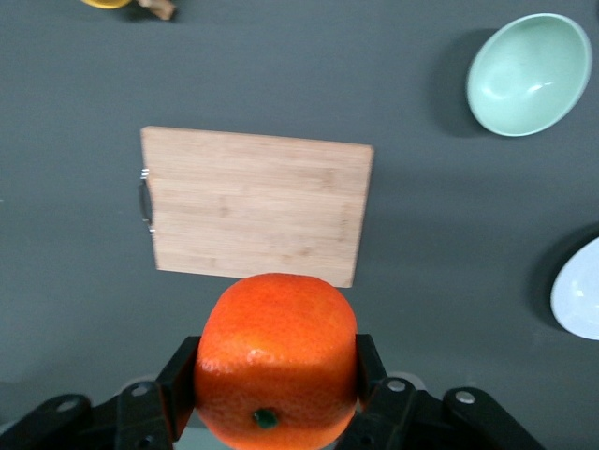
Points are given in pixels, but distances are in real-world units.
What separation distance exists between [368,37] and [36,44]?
445 mm

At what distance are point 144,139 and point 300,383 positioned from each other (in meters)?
0.49

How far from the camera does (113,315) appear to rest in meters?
0.68

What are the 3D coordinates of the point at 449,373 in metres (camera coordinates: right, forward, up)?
(0.286, 0.700, -0.280)

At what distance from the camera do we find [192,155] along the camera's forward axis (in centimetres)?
52.9

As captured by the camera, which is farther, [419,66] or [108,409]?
[419,66]

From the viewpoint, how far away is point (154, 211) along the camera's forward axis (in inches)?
22.50

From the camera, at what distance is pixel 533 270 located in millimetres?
596

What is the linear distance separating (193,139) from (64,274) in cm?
36.6

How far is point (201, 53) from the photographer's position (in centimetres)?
48.3

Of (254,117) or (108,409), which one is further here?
(254,117)

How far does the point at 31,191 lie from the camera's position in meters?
0.58

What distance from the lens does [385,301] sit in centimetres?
63.6

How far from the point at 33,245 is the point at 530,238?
32.73 inches

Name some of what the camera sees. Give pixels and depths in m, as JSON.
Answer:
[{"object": "orange", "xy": [276, 361], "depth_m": 0.125}]

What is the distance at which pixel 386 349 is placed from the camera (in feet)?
2.24

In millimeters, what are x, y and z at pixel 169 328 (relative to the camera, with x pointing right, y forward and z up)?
(-252, 688, -189)

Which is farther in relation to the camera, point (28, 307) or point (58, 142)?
point (28, 307)
